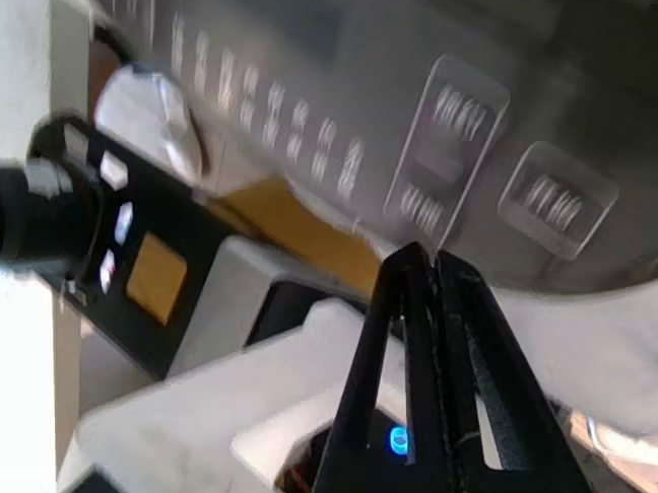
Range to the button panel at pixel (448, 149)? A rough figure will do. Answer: 15 centimetres
